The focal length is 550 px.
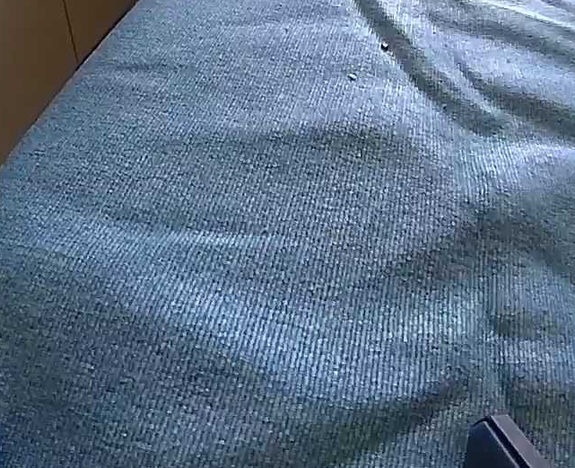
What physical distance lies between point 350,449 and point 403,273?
0.159ft

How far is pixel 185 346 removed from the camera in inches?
4.74

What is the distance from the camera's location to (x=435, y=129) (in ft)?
0.58

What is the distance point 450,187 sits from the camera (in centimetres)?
15.9

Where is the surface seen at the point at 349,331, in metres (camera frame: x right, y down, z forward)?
(0.015, 0.023, 0.127)

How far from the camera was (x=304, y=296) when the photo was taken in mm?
132

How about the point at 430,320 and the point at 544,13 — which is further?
the point at 544,13

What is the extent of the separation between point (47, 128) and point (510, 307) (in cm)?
14.8

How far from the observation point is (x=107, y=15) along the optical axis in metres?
1.41

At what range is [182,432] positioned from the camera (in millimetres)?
108

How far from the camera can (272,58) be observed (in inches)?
7.66

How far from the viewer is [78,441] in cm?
10.4

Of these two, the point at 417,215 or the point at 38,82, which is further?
the point at 38,82

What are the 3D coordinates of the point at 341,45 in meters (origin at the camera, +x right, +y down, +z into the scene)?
(0.022, -0.073, 0.205)

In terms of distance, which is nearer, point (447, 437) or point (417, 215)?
point (447, 437)

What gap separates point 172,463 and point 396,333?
59mm

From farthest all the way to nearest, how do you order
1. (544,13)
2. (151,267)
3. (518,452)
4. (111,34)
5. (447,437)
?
(544,13), (111,34), (151,267), (447,437), (518,452)

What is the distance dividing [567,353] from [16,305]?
0.14 meters

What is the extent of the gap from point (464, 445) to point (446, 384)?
15 millimetres

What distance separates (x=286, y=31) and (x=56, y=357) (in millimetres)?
152

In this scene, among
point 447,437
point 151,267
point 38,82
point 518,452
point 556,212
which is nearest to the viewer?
point 518,452

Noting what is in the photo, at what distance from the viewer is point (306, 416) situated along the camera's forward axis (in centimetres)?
11.3

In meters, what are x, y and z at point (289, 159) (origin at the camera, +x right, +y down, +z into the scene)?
(0.001, -0.022, 0.161)
